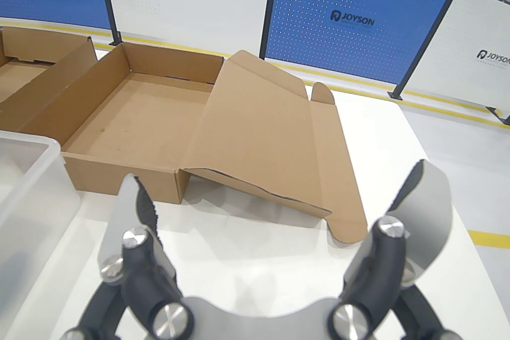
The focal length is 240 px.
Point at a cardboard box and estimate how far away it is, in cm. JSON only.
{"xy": [148, 112], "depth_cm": 42.8}
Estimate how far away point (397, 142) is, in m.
0.49
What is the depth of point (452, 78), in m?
2.28
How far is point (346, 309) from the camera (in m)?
0.06
